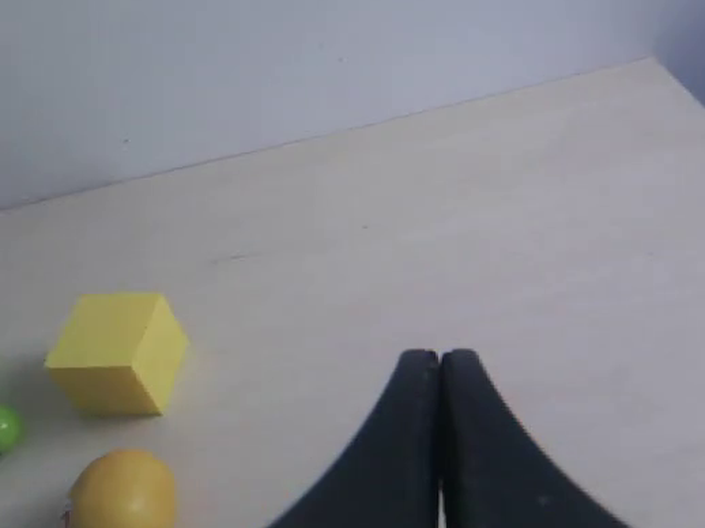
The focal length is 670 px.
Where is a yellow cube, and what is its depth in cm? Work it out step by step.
Pixel: (116, 355)
Endpoints: (116, 293), (116, 414)
Apparent size = 414 − 293 = 121 px
Actual size ≈ 8.2 cm
Distance = focal length × actual size ÷ apparent size = 670 × 8.2 ÷ 121 = 45.4 cm
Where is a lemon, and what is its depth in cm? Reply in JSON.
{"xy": [119, 517], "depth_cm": 36.2}
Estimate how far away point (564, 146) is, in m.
0.639
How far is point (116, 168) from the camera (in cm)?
63.8
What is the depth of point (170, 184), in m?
0.642
